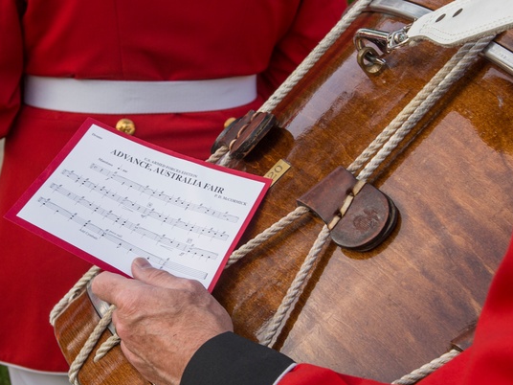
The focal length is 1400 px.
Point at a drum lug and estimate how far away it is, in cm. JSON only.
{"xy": [352, 211], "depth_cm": 125.1}
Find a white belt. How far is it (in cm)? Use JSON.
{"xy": [137, 95], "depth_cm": 172.3}
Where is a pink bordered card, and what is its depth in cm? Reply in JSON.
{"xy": [140, 206], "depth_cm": 135.1}
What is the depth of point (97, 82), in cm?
171.2
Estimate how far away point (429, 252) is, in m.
1.209
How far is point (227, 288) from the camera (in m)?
1.311
